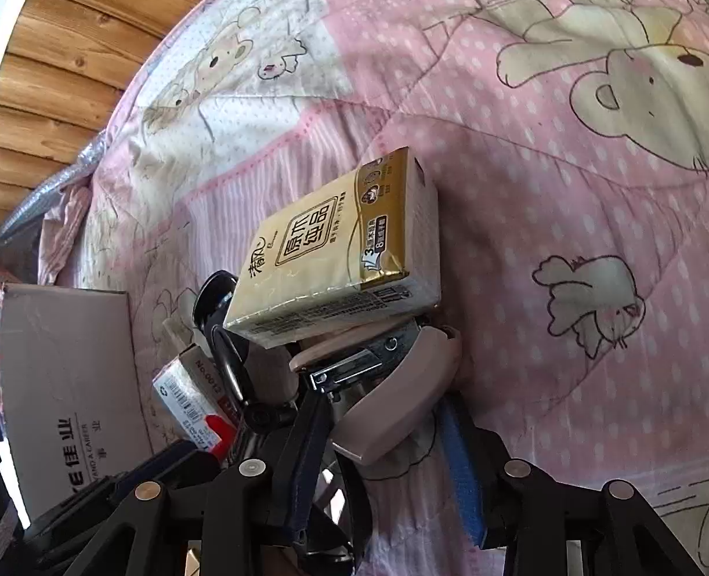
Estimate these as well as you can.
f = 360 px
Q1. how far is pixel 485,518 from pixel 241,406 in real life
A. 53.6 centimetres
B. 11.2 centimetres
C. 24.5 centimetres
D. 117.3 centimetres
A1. B. 11.2 centimetres

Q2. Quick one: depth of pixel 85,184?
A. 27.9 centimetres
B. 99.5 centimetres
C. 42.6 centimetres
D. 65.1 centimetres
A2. C. 42.6 centimetres

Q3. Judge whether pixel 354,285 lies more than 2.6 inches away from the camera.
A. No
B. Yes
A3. B. Yes

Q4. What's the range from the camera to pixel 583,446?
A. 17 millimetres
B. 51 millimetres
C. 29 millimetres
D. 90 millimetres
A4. D. 90 millimetres

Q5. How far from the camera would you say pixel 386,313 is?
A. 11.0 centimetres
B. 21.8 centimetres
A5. A. 11.0 centimetres

